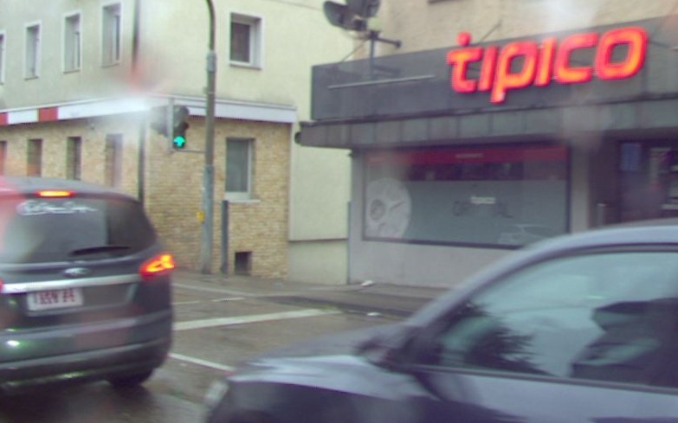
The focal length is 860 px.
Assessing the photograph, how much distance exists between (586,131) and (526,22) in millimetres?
2644

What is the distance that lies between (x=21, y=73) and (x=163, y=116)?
367 inches

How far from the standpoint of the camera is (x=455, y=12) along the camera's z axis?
42.4ft

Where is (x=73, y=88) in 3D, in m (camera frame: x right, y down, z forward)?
(-6.36, -2.95, 22.17)

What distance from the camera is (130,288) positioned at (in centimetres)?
605

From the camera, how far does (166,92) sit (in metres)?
19.6

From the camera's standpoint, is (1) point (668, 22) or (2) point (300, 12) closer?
(1) point (668, 22)

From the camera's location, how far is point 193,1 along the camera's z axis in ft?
65.5

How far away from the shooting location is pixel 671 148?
428 inches

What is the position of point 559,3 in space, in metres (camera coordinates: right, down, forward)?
(3.04, -2.79, 11.48)

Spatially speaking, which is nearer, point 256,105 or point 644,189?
point 644,189

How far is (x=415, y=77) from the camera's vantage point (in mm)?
12097

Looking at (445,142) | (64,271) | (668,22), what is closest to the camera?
(64,271)

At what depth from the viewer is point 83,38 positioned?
2174cm

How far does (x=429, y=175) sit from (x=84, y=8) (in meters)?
10.8

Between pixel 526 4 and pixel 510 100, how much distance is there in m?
1.88

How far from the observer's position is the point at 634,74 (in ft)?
30.7

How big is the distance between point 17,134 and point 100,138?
487 cm

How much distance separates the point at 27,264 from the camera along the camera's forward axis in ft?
18.4

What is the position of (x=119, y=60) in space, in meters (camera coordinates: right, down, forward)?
(-5.08, -3.50, 21.22)

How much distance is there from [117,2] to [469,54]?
1172 centimetres

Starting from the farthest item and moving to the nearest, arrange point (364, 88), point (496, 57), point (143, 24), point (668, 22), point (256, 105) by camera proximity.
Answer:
1. point (256, 105)
2. point (143, 24)
3. point (364, 88)
4. point (496, 57)
5. point (668, 22)

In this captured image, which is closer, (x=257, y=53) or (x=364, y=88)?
(x=364, y=88)
